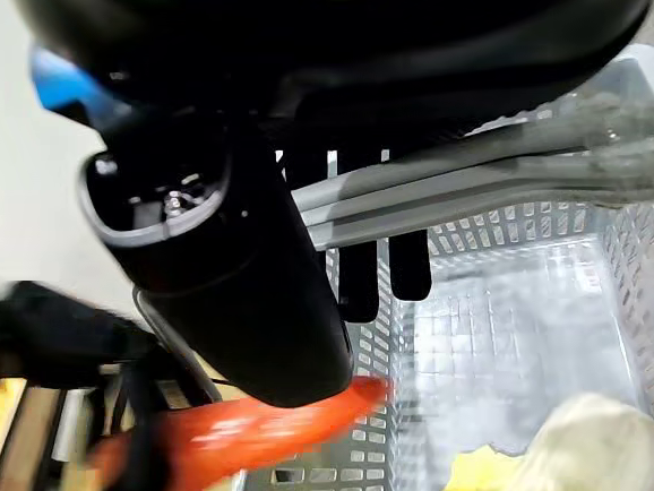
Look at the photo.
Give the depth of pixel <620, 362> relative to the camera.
It's about 27.8 centimeters away.
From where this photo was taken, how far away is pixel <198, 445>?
I'd say 14.6 centimeters.
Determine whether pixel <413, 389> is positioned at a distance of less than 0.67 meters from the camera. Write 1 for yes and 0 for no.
1
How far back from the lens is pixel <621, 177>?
Estimated at 8.8 centimeters.
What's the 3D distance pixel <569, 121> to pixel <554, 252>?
About 30.8 centimeters.
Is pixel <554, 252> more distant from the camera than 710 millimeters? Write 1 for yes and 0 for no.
0
